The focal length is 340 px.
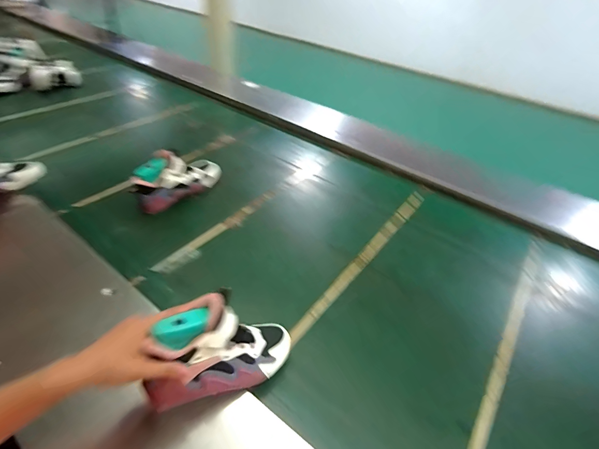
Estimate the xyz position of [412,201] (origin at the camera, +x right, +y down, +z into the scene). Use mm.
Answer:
(314, -64, 954)

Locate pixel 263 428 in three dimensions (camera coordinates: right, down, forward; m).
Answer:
(-0.051, 0.283, 0.469)

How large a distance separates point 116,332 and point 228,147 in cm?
78.4

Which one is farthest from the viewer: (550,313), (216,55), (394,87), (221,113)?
(394,87)

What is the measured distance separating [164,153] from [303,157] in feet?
1.474

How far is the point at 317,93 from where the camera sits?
7.729 ft

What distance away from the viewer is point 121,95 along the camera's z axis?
1355mm

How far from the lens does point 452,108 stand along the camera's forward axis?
244.7cm

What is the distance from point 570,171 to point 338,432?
2.077 meters

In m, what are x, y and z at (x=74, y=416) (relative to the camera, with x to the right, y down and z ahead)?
(-0.315, 0.268, 0.463)

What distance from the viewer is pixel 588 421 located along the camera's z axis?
26.57 inches

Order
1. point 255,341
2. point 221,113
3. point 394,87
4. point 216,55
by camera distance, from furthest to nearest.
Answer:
1. point 394,87
2. point 216,55
3. point 221,113
4. point 255,341

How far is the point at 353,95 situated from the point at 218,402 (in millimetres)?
2302

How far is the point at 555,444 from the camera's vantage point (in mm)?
676

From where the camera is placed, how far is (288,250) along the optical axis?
2.713 feet

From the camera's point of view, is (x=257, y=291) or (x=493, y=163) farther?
(x=493, y=163)

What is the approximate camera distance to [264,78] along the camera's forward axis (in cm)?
226.2

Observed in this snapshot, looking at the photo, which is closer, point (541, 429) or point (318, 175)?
point (541, 429)

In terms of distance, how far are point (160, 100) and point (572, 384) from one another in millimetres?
1575

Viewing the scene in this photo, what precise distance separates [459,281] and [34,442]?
29.94 inches

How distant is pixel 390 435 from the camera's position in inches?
23.49

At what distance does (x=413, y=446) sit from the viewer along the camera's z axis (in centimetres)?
56.7

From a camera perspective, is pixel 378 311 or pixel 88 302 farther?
pixel 88 302
